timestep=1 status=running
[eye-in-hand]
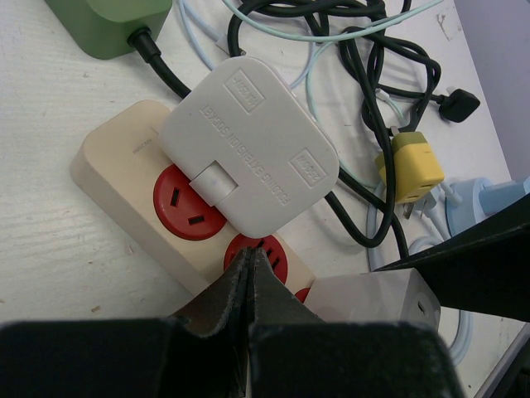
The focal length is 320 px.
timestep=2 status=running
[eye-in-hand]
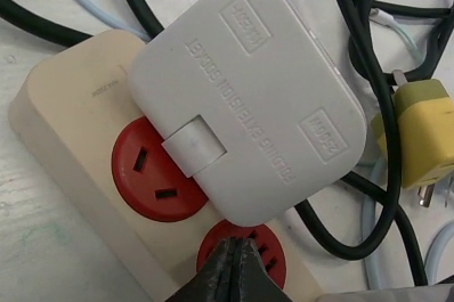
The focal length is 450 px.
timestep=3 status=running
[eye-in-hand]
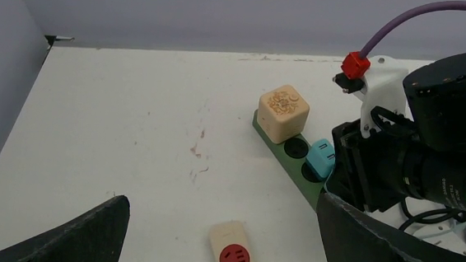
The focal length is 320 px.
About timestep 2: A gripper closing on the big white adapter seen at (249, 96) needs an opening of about 6 centimeters.
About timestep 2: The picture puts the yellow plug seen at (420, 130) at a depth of 22 centimeters.
